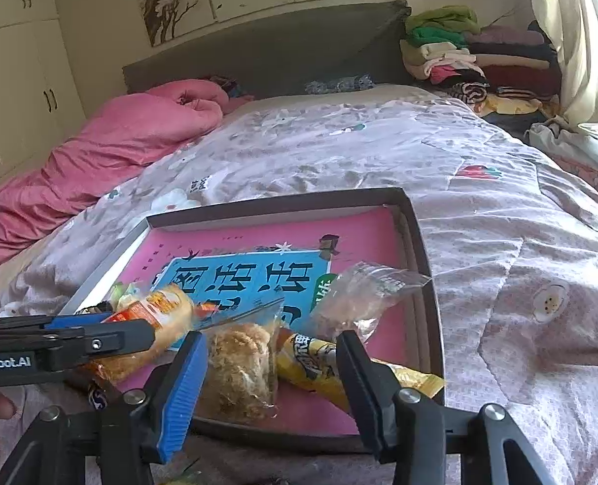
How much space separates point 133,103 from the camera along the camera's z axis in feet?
2.246

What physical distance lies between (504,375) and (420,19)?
73.01 inches

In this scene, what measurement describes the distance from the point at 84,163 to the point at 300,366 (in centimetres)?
76.4

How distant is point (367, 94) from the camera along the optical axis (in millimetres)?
1310

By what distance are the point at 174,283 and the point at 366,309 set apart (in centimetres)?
19.0

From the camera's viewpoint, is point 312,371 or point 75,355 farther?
point 312,371

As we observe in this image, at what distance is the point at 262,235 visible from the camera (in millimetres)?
302

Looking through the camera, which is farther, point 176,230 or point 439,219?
point 176,230

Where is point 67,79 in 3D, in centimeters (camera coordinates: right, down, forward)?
(-209.3, -158.2, 189.0)

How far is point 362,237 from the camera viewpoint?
0.858ft

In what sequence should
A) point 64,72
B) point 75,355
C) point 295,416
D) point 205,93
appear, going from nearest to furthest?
point 75,355
point 295,416
point 205,93
point 64,72

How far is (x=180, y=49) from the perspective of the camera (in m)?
1.817

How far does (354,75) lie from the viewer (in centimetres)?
169.3

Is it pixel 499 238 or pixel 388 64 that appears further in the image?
pixel 388 64

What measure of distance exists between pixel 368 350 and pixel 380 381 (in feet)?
0.300

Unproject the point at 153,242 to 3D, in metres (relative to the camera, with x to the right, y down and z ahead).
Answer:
(-0.173, -0.001, 0.330)

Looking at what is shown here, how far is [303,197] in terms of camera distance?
300 mm

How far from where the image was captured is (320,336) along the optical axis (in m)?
0.155

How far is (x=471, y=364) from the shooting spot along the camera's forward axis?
0.501 feet

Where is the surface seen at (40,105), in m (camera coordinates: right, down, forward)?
(-2.115, -1.214, 1.637)

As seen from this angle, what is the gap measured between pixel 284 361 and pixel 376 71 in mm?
1971

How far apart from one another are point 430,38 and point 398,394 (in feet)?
5.859

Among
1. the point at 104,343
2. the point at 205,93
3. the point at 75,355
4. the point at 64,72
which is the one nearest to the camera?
the point at 75,355
